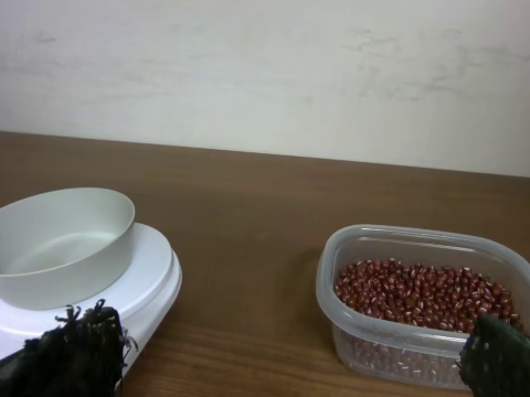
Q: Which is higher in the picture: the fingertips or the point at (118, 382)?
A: The fingertips.
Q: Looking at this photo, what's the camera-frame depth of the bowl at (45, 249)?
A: 32 cm.
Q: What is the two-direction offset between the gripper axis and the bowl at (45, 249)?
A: Left 23 cm, down 10 cm.
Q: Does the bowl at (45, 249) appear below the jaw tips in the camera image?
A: No.
